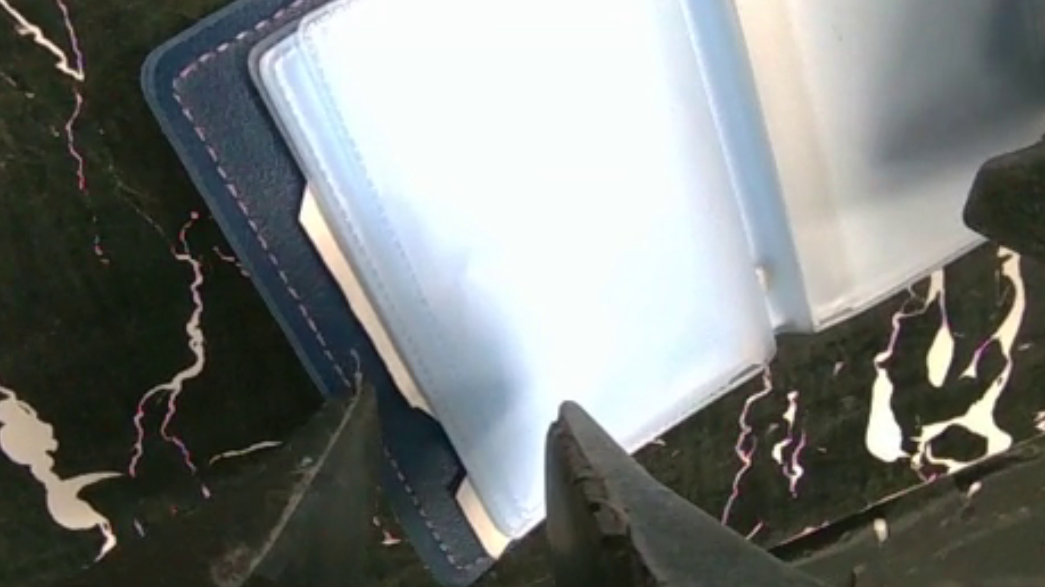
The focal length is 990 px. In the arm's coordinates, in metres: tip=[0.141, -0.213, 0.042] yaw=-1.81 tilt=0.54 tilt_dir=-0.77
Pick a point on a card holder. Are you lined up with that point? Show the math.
Card holder: pixel (590, 128)
Where the gripper would land: (441, 391)
Error right in the picture ≈ 0.026 m
Error up in the picture ≈ 0.038 m
Picture right, in the arm's axes = (cos(yaw), sin(yaw)) = (cos(-1.81), sin(-1.81)) = (-0.237, -0.972)
Picture up, in the arm's axes = (-sin(yaw), cos(yaw)) = (0.972, -0.237)
Move = error right × picture right + error up × picture up = 0.026 × (-0.237, -0.972) + 0.038 × (0.972, -0.237) = (0.031, -0.034) m
New position = tip + move = (0.141, -0.213) + (0.031, -0.034) = (0.172, -0.247) m
Distance to move = √(0.031² + (-0.034)²) = 0.046 m
Lined up (within 0.02 m)? 0.046 ≥ 0.02, so no
